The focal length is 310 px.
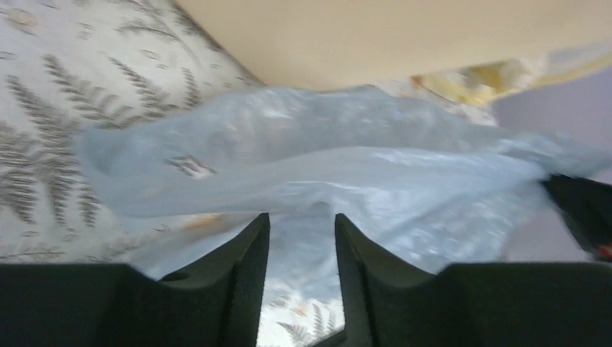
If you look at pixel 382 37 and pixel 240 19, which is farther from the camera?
pixel 240 19

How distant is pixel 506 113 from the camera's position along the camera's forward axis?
0.679 meters

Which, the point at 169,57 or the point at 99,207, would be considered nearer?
the point at 99,207

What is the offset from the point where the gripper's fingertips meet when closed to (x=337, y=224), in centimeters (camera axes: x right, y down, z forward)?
(1.5, 0.1, -1.8)

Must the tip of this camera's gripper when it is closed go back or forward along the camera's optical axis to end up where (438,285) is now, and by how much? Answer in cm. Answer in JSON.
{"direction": "back", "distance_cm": 10.9}

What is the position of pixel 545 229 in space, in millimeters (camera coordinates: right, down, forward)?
(509, 113, 657)

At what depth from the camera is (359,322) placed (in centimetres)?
8.2

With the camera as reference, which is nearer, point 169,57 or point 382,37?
point 382,37

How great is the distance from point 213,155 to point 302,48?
0.093m

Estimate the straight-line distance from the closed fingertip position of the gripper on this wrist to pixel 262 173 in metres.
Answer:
0.069

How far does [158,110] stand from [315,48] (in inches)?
4.17

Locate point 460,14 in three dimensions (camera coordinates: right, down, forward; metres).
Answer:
(0.062, -0.065, 0.124)

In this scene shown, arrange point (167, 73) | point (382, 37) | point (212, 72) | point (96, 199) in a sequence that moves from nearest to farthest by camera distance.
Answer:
point (382, 37), point (96, 199), point (167, 73), point (212, 72)

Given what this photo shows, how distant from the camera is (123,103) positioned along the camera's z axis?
18.3cm

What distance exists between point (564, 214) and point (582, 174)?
0.041 metres

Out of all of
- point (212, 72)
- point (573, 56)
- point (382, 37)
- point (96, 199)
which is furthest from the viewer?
point (573, 56)

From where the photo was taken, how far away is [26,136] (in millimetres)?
154

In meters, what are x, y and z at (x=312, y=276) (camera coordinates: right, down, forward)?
(0.004, 0.083, 0.258)

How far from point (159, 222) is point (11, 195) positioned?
2.84 inches

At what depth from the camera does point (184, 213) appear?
0.203m

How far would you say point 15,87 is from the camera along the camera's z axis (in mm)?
152

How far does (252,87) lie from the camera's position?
0.243 m

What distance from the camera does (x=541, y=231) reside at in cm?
66.2

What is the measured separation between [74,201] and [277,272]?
0.143m

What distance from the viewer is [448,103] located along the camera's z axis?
0.482 meters

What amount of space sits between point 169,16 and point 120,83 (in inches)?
2.20

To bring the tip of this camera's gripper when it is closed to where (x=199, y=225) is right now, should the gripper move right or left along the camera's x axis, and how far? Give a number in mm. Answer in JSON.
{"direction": "left", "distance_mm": 73}
